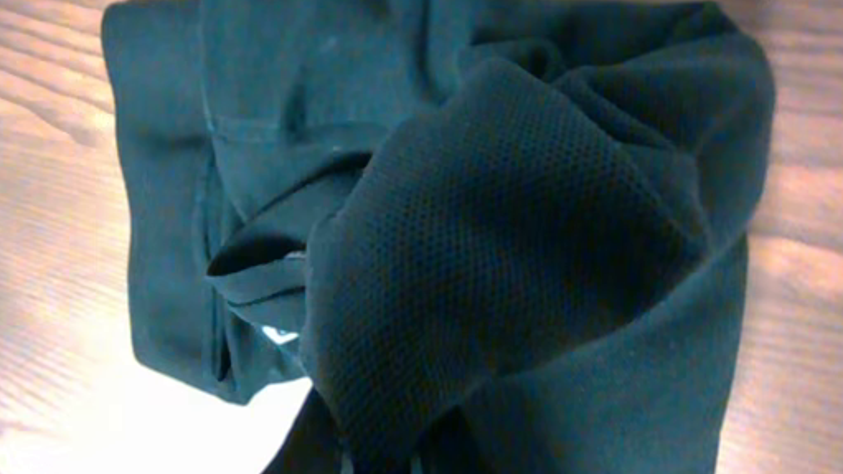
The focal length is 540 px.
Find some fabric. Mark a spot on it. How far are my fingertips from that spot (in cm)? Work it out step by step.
Where the fingertips would meet: pixel (380, 394), depth ≈ 9.5 cm
Fabric: pixel (446, 164), depth ≈ 8.9 cm
Forward = object depth - fingertip depth = 8.9 - 9.5 = -0.6 cm
Right of the fingertips ≈ 1.1 cm
Down from the fingertips ≈ -4.0 cm
Distance = √(forward² + right² + down²) = √((-0.6)² + 1.1² + (-4.0)²) = 4.2 cm
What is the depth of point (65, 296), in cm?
30.4
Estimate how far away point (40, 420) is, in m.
0.329
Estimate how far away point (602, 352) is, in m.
0.168
